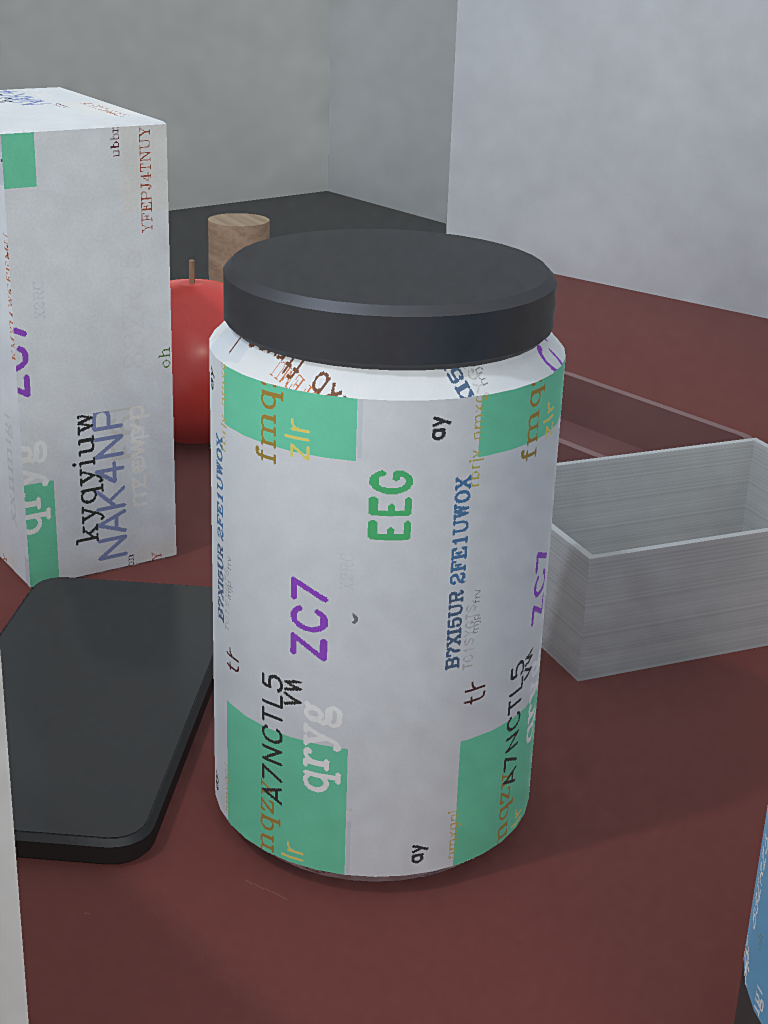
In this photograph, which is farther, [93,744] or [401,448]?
[93,744]

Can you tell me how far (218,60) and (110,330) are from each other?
3.803 meters

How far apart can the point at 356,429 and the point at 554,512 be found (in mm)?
231

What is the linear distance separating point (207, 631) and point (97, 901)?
5.20 inches

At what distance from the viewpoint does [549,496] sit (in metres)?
0.370

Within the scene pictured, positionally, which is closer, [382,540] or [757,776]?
[382,540]

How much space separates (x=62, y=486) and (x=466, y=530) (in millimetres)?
226

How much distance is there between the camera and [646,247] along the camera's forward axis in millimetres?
947

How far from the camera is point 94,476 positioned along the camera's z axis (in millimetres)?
535

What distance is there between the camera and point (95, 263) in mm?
507

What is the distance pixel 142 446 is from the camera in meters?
0.542

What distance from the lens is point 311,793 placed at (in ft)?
1.224

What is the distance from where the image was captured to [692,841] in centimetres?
40.8

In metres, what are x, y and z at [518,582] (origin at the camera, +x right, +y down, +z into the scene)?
(0.033, 0.017, 0.365)

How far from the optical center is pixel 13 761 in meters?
0.419

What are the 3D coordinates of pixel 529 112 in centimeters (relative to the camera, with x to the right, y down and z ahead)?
(9.4, -25.9, 97.2)

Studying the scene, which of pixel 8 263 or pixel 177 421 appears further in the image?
pixel 177 421
